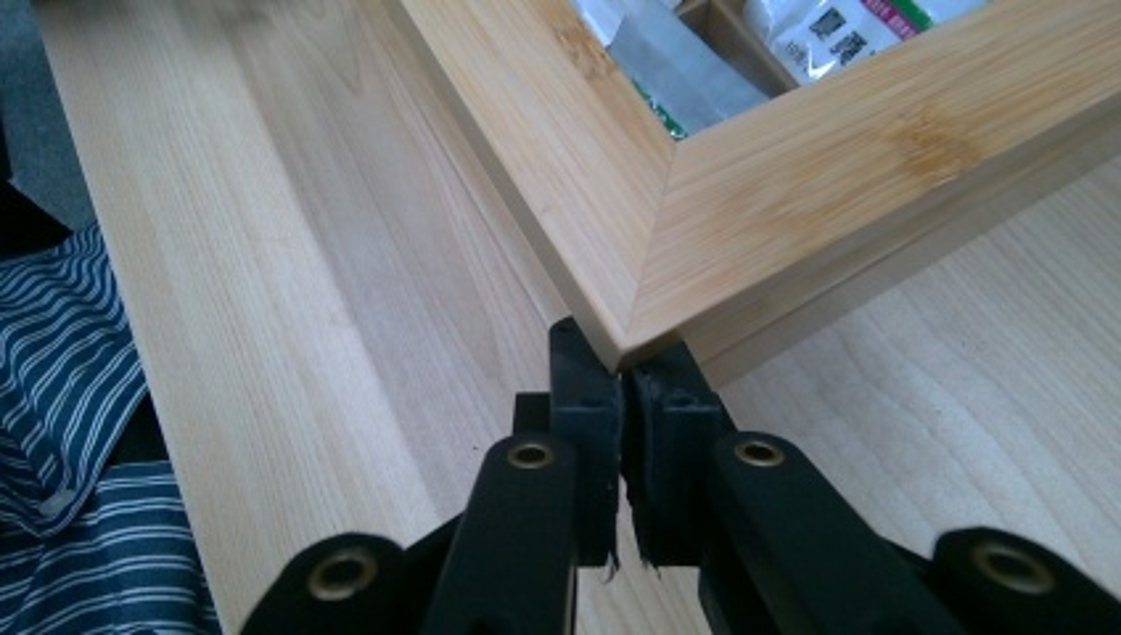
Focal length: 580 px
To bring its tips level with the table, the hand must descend 3.3 inches.
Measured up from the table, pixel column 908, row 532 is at 0.0 inches.
